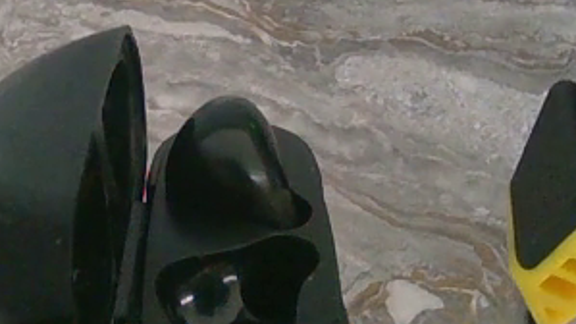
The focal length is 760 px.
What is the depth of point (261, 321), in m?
0.074
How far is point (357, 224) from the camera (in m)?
0.307
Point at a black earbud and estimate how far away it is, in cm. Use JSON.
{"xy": [226, 170], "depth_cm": 8.1}
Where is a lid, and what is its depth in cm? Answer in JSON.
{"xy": [43, 170], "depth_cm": 6.3}
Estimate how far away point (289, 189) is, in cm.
8.5
